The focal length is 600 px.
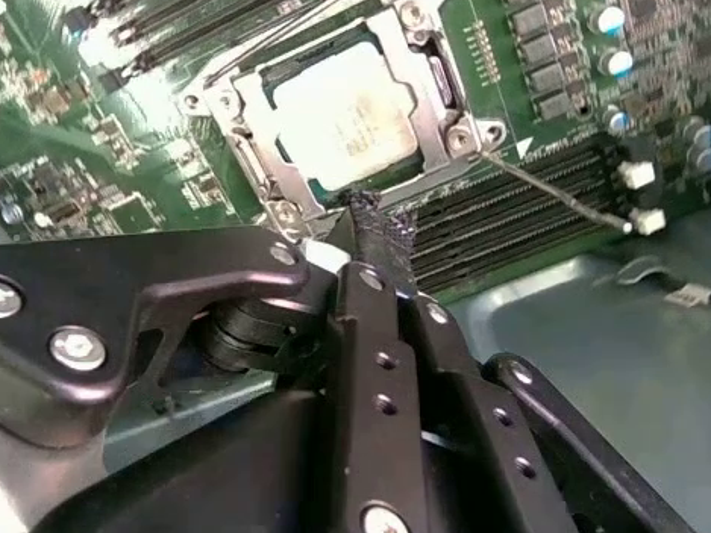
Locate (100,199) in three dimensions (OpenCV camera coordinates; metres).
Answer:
(-0.099, -0.026, 0.229)

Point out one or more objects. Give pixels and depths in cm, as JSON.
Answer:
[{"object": "silver cpu cover", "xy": [428, 9], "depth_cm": 19.9}, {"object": "thin silver rod", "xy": [554, 193], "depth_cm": 23.1}]

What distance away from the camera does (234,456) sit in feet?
0.232

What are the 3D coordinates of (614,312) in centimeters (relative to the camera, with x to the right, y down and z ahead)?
(9.3, 1.7, 22.1)

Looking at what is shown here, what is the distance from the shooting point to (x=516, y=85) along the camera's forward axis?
0.214 m

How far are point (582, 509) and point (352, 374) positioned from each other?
0.155 feet

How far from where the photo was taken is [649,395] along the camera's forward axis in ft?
0.604

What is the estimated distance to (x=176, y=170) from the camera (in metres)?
0.225

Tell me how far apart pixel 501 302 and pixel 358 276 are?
0.145 meters

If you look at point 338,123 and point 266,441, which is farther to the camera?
point 338,123

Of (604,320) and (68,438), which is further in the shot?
(604,320)

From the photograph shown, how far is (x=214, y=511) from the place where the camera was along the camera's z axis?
0.063m

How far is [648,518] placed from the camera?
0.091 metres

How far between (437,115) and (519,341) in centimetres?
8.8

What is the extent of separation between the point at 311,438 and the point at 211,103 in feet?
0.518

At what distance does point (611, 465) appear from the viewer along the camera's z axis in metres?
0.102

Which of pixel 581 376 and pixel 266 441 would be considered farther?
pixel 581 376

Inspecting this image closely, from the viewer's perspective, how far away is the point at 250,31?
7.88 inches
